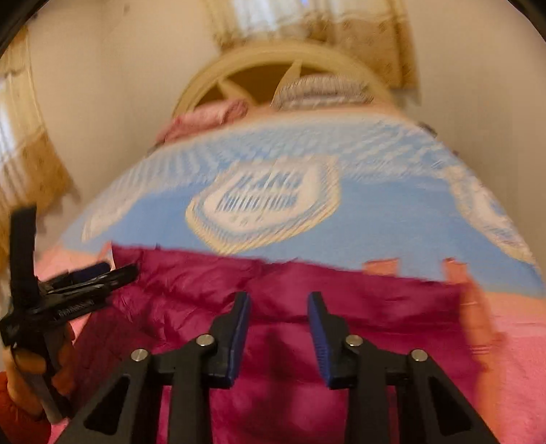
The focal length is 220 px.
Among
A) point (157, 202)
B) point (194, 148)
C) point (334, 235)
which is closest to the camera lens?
point (334, 235)

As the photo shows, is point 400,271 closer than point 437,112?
Yes

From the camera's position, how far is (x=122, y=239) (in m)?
0.467

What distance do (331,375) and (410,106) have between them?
186.0 cm

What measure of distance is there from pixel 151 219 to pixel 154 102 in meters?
1.809

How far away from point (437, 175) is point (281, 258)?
40.5cm

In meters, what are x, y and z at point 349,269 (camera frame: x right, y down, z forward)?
(0.099, 0.061, 0.271)

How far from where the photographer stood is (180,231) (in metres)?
0.432

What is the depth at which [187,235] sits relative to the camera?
16.34 inches

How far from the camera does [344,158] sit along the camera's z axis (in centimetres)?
53.2

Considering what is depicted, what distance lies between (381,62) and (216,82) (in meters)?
1.246

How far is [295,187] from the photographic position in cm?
46.1

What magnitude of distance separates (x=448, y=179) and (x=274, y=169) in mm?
429

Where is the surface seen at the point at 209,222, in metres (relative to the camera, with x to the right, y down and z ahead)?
(-0.127, 0.001, 0.432)

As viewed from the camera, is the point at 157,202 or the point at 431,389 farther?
the point at 157,202

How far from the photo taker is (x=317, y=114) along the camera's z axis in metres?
1.008

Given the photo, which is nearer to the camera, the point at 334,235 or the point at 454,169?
the point at 334,235

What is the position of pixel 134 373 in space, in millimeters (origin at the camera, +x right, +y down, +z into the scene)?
(-48, 50, 51)

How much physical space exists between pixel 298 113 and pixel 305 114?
2.65 inches

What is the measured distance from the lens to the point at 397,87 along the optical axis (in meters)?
1.199

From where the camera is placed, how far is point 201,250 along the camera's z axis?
37.2 cm

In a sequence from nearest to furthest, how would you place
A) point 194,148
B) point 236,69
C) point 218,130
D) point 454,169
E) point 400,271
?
point 400,271, point 454,169, point 194,148, point 218,130, point 236,69

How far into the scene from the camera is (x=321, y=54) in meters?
1.197
